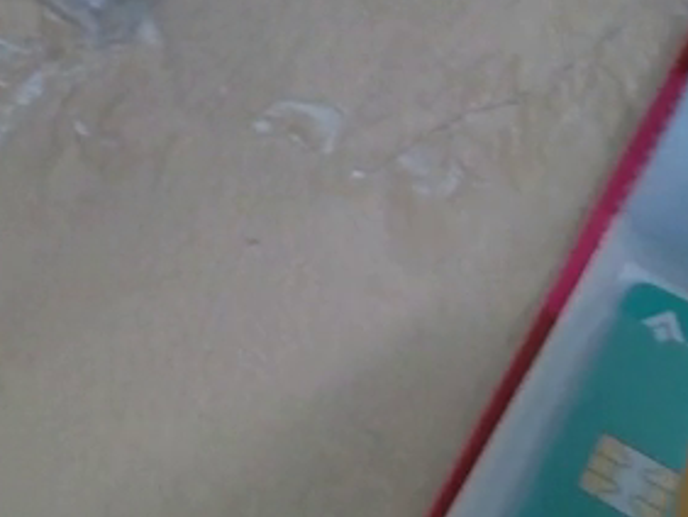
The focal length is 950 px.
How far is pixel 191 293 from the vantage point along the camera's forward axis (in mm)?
159

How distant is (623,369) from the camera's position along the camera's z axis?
143mm

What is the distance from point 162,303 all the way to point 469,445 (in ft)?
0.174

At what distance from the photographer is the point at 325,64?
0.541 ft

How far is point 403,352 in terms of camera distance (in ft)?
0.506

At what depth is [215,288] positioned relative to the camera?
0.159m

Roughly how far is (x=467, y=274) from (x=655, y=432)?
0.034 metres

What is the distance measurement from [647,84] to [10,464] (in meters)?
0.121

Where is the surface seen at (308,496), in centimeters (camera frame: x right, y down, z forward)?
(-0.6, 3.6, 15.1)

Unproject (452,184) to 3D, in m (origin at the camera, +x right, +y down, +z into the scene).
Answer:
(0.017, -0.012, 0.159)

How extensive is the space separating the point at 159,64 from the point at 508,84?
0.199ft

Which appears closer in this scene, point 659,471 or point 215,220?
point 659,471

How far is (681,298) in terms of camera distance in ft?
0.477

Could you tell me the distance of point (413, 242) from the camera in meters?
0.157

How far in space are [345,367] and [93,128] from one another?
61 millimetres

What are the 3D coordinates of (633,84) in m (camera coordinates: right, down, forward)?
(0.046, -0.028, 0.159)

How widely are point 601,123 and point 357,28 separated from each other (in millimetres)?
43

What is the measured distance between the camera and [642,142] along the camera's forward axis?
0.157 meters

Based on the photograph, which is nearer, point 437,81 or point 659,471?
point 659,471

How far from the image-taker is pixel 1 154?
16.7 cm

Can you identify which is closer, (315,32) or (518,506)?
(518,506)
